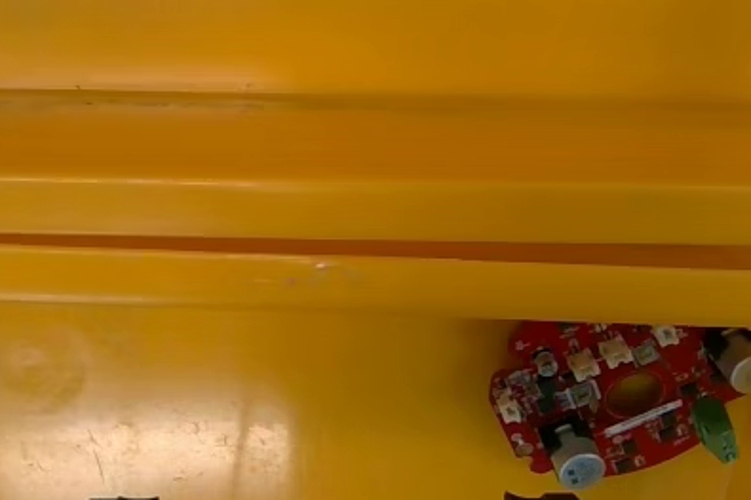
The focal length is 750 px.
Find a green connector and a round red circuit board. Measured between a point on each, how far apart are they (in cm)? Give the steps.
Green connector: at (712, 421), depth ≈ 25.2 cm
Round red circuit board: at (632, 396), depth ≈ 25.7 cm
Offset across the image ≈ 2.7 cm
Depth offset = 25.7 - 25.2 = 0.5 cm
Straight-line distance = √(offset across the image² + depth offset²) = √(2.7² + 0.5²) = 2.7 cm
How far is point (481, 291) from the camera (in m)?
0.18
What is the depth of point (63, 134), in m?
0.20
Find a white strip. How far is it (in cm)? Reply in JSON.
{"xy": [616, 428], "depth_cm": 25.9}
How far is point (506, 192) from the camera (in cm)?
17.1
